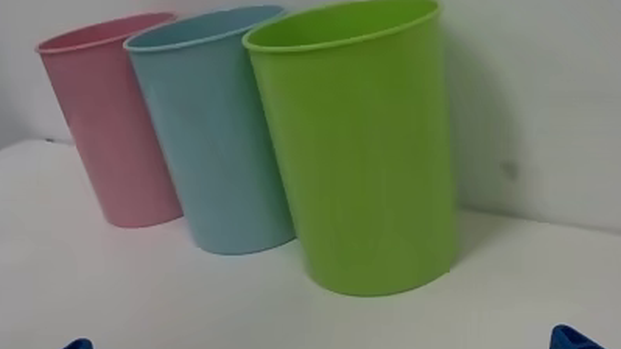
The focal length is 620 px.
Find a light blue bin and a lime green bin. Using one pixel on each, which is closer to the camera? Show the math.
Light blue bin: at (201, 98), depth: about 55.4 cm
Lime green bin: at (360, 130), depth: about 46.2 cm
Depths: 46.2 < 55.4
Closer: lime green bin
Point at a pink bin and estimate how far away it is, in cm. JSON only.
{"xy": [92, 77], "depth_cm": 64.5}
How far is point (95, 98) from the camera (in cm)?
65.7
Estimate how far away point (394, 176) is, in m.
0.48
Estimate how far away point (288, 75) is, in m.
0.45
